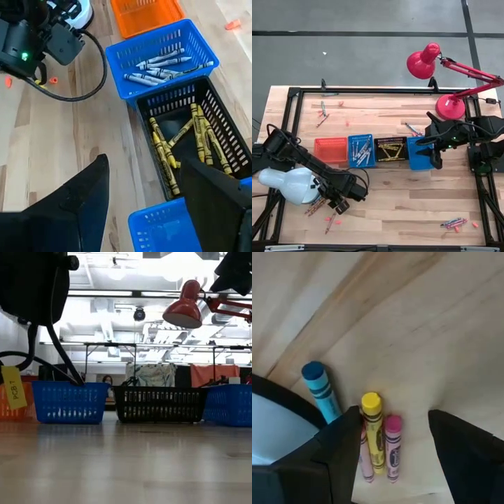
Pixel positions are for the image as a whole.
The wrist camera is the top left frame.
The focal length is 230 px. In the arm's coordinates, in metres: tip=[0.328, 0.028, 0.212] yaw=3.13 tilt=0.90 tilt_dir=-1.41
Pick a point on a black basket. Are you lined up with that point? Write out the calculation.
Black basket: pixel (199, 141)
Spot straight below the gripper: (170, 219)
Offset right in the picture: about 0.052 m
Offset up in the picture: about 0.106 m
Picture right, in the arm's axes = (cos(yaw), sin(yaw)) = (cos(3.13), sin(3.13)) = (-1.000, 0.012)
Picture up, in the arm's axes = (-sin(yaw), cos(yaw)) = (-0.012, -1.000)
Move = offset right * picture right + offset up * picture up = 0.052 * (-1.000, 0.012) + 0.106 * (-0.012, -1.000) = (-0.053, -0.105) m
New position = tip + move = (0.328, 0.028) + (-0.053, -0.105) = (0.275, -0.077) m
Length of the move = sqrt((-0.053)^2 + (-0.105)^2) = 0.118 m
Lined up (within 0.02 m)? 0.118 >= 0.02, so no
